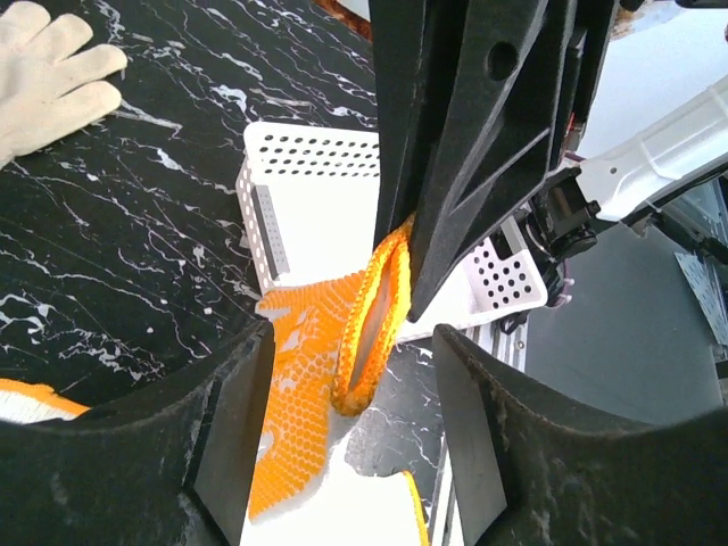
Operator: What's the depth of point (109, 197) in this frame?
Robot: Approx. 0.383 m
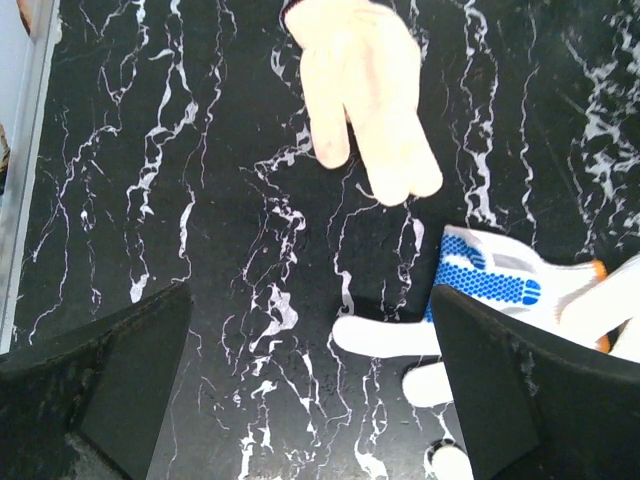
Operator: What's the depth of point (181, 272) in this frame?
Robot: Approx. 0.336 m
